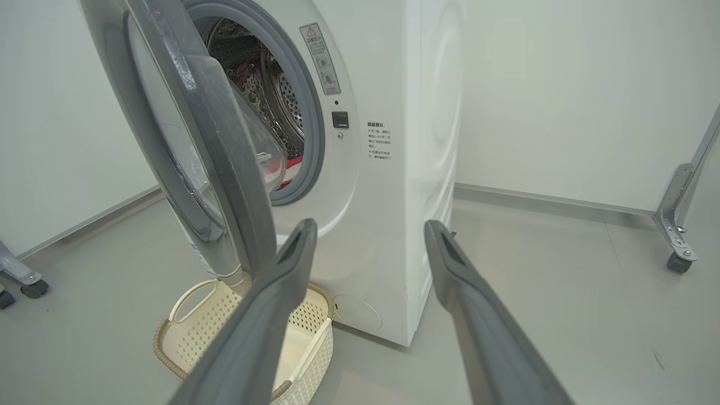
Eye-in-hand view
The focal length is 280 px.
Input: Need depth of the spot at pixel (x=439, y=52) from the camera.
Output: approximately 0.332 m
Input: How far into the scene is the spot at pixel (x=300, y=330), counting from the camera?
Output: approximately 0.519 m
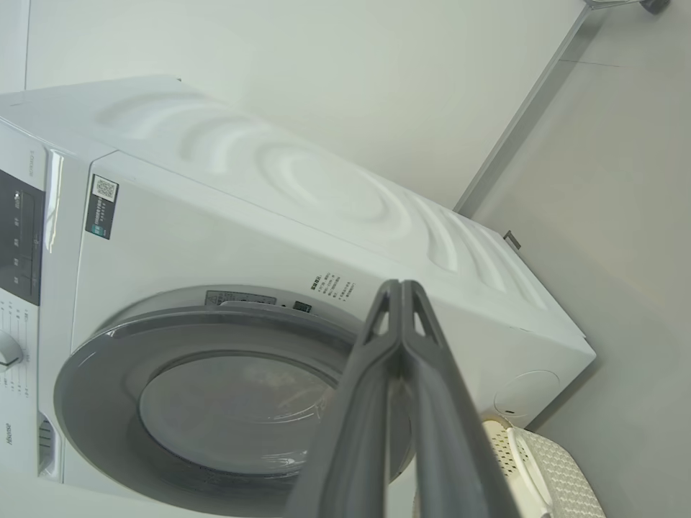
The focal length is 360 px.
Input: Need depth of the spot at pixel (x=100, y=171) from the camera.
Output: approximately 0.308 m
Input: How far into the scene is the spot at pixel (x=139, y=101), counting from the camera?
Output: approximately 0.435 m
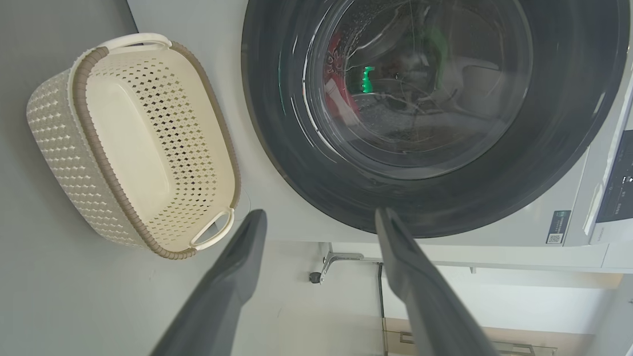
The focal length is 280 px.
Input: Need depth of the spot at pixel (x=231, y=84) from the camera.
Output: approximately 0.370 m
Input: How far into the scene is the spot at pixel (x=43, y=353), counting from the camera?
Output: approximately 0.325 m
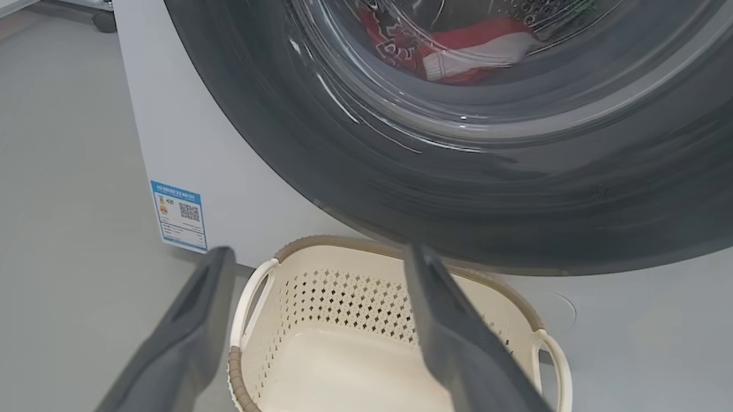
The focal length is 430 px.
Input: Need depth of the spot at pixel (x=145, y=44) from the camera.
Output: approximately 0.319 m
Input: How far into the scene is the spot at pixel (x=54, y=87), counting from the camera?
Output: approximately 0.628 m
